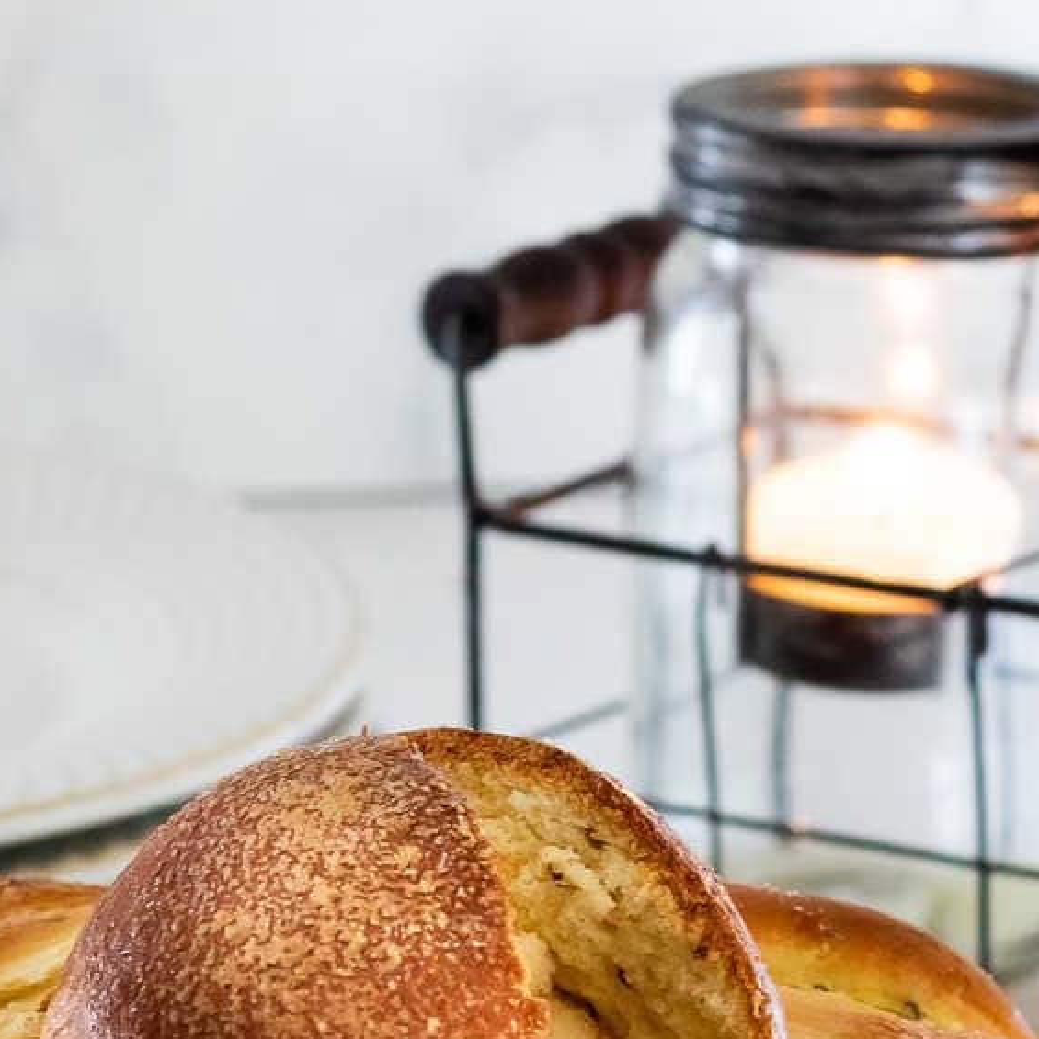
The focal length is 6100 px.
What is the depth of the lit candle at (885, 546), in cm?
125.3
